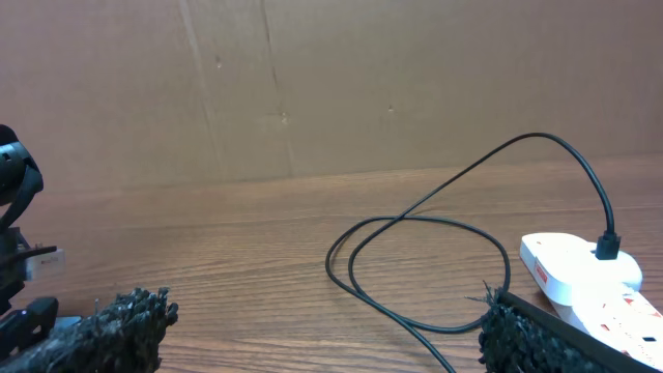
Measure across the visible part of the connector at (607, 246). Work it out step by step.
Physical size ≈ 2.4 cm
Edges: (606, 259), (610, 232)
Size in pixels = √((610 − 606)² + (259 − 232)²) = 27 px
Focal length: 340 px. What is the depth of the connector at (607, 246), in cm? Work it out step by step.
Distance = focal length × physical size / size in pixels = 340 × 2.4 / 27 = 30.2 cm
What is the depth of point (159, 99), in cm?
60.8
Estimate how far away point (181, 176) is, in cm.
66.9
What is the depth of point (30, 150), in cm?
68.7
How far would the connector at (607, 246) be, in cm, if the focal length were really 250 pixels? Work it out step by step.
Distance = focal length × physical size / size in pixels = 250 × 2.4 / 27 = 22.2 cm
